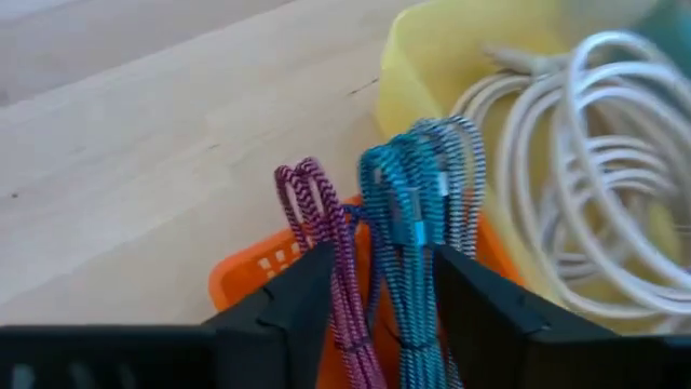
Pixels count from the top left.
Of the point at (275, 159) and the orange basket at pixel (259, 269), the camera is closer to the orange basket at pixel (259, 269).
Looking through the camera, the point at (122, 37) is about 7.9 in away.
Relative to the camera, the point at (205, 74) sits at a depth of 8.1 in.
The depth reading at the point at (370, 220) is 5.1 in.
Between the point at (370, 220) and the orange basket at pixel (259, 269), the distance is 1.9 in.
